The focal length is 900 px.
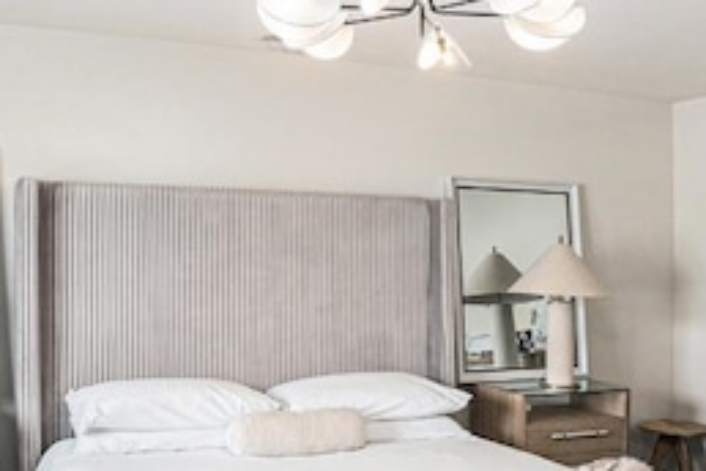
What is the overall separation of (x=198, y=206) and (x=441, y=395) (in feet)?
4.71

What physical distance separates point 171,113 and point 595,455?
270cm

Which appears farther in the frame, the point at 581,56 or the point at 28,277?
the point at 581,56

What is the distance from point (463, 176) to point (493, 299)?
2.27 feet

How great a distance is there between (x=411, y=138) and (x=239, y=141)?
96 cm

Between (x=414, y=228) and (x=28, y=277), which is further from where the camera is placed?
(x=414, y=228)

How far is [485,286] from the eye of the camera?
489 cm

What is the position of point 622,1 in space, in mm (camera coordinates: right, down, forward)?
(1062, -919, 3618)

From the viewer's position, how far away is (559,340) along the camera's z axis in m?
4.69

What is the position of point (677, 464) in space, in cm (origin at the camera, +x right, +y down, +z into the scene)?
(188, 133, 521)

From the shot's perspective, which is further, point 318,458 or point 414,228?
point 414,228

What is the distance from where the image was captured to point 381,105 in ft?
15.7

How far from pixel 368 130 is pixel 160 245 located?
1293 millimetres

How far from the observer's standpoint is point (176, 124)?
4338mm

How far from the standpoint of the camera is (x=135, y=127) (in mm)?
4268

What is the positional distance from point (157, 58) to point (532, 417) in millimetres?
2559

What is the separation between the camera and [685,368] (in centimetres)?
543

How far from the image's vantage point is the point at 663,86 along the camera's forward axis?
5.13m

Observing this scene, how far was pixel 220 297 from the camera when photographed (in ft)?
13.8

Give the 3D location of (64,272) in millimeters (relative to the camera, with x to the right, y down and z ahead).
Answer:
(-1275, 166, 3938)

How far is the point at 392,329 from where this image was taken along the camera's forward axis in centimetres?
452
